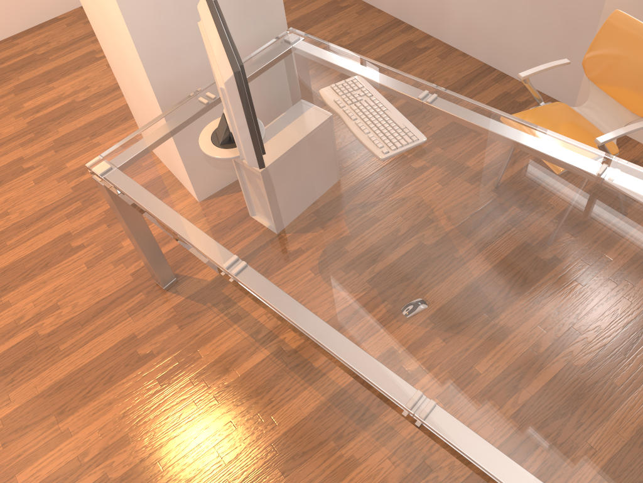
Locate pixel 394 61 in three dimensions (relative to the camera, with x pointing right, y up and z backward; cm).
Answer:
(46, 113, -352)

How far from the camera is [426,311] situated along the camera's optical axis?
1.49 m

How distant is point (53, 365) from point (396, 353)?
1.67 metres

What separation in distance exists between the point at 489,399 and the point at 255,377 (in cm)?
115

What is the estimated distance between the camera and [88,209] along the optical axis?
2.98 meters

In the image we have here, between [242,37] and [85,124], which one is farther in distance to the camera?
[85,124]

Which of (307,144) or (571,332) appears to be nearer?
(571,332)

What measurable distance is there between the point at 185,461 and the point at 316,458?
19.3 inches

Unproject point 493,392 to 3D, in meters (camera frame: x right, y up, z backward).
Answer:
(0.41, -0.36, -1.33)

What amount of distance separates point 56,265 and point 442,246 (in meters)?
2.01

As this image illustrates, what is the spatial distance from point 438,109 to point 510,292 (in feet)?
2.65

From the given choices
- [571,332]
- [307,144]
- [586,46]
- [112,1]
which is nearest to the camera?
[571,332]

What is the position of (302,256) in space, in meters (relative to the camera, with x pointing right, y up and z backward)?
(-0.06, -0.04, -1.66)

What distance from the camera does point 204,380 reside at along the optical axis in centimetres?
227

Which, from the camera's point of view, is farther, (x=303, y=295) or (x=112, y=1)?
(x=112, y=1)

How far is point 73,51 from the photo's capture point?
4.05 m

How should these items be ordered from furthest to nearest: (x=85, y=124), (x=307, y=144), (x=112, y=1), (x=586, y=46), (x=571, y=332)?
(x=85, y=124)
(x=586, y=46)
(x=112, y=1)
(x=307, y=144)
(x=571, y=332)

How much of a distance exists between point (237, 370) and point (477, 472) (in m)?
1.24

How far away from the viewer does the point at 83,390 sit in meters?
2.30

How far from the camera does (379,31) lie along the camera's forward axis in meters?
3.76

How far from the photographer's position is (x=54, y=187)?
312 cm

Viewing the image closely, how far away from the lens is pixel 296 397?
2.17m

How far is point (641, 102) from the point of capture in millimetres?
2124
